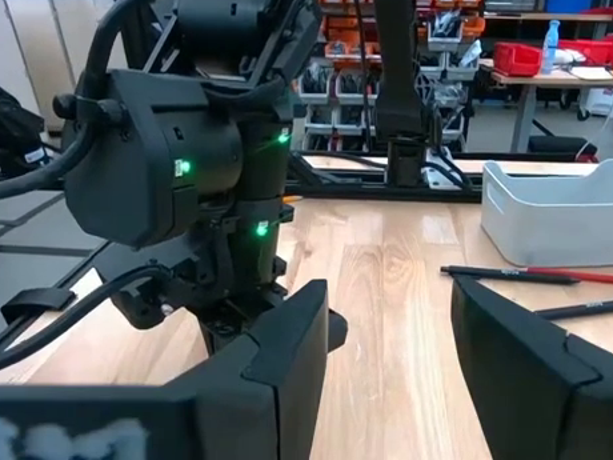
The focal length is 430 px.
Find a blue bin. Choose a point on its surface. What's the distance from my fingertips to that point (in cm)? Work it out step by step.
Where the fingertips would meet: at (389, 296), depth ~ 10.9 cm
Blue bin: at (568, 0), depth ~ 355.0 cm
Ahead = object depth - fingertip depth = 355.0 - 10.9 = 344.1 cm
Right of the fingertips ~ 182.9 cm
Down from the fingertips ~ -186.5 cm
Straight-line distance = sqrt(ahead**2 + right**2 + down**2) = sqrt(344.1**2 + 182.9**2 + (-186.5)**2) = 432.0 cm
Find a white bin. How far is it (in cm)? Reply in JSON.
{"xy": [575, 220], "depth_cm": 44.6}
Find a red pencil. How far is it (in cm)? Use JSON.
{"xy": [583, 275], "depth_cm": 45.7}
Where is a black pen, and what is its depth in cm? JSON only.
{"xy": [497, 274], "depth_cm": 45.9}
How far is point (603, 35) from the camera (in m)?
3.54
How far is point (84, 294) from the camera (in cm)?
43.4
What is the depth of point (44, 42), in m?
3.16
